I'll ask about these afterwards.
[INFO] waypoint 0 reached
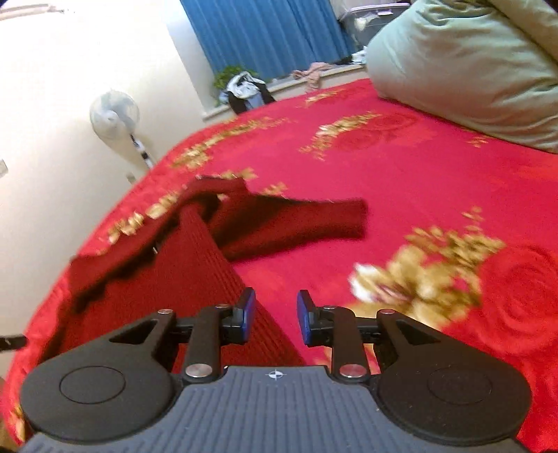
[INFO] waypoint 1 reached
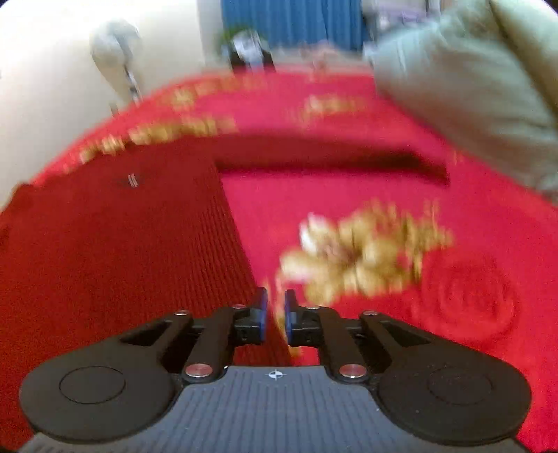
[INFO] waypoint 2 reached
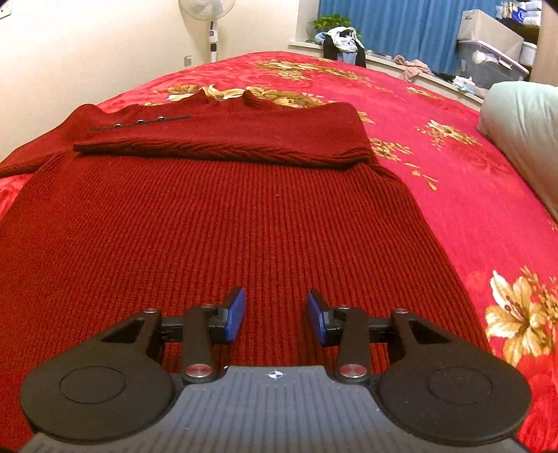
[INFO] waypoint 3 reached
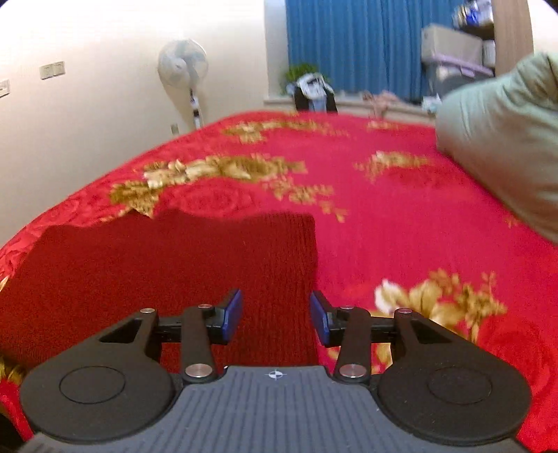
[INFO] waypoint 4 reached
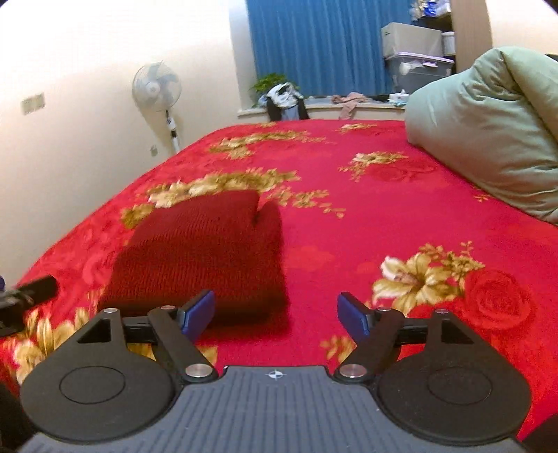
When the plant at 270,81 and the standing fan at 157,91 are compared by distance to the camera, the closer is the standing fan.
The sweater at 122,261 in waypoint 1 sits 0.27 m from the camera.
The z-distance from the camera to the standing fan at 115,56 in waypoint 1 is 1.37 m.
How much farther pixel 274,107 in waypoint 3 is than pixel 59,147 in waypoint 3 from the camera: 0.89 m.
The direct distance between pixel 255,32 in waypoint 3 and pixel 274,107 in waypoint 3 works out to 0.69 m.
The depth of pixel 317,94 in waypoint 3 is 1.78 m.
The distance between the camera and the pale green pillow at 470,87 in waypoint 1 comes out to 0.39 m.
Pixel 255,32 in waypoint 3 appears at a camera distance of 1.65 m.
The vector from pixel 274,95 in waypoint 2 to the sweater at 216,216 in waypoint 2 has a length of 0.44 m.
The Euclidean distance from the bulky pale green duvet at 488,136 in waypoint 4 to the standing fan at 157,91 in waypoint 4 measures 2.14 m.
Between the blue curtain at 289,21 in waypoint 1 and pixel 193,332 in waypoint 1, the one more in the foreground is pixel 193,332 in waypoint 1.
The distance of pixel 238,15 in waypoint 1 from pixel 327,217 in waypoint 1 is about 2.65 m.
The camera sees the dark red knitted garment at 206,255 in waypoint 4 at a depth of 0.32 m.
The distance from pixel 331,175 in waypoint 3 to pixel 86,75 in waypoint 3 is 1.68 m.
